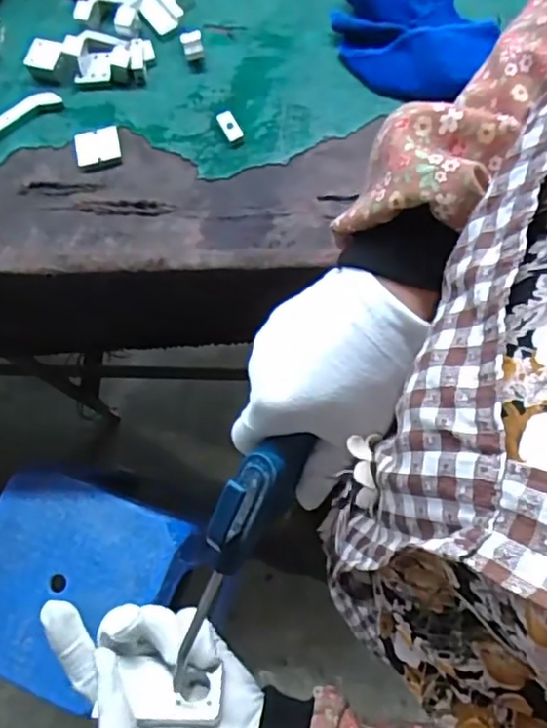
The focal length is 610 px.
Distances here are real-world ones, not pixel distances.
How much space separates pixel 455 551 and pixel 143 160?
573mm

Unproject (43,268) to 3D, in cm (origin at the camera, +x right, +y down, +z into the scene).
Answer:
(-22.8, -9.4, 60.7)

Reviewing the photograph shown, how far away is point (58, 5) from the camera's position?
711 millimetres

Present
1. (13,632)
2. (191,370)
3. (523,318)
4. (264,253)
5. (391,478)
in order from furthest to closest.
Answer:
(191,370) > (13,632) > (264,253) > (391,478) > (523,318)

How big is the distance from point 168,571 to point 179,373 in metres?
0.421

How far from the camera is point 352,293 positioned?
28.6 cm

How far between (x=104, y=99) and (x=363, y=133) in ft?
0.925

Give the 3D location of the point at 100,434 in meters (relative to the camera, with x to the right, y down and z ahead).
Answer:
(-0.366, 0.149, 1.296)

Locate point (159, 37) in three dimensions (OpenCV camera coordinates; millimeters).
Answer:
(-126, -362, 686)

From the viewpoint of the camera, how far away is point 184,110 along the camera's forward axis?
66.1cm

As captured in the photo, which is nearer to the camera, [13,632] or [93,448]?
[13,632]

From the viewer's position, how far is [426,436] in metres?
0.213

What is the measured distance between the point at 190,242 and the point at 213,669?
15.29 inches

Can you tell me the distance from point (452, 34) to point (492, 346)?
54.7cm

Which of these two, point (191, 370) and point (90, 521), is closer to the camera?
point (90, 521)

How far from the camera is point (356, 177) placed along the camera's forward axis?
0.615 metres

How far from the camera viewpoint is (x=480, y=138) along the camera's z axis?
0.888 ft

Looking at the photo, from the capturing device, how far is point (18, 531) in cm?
83.1

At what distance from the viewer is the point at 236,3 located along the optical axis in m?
0.688

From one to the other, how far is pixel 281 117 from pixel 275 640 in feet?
3.145

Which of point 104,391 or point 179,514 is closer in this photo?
point 179,514

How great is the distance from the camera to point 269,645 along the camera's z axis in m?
1.175

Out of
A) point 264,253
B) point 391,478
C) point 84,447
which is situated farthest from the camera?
point 84,447
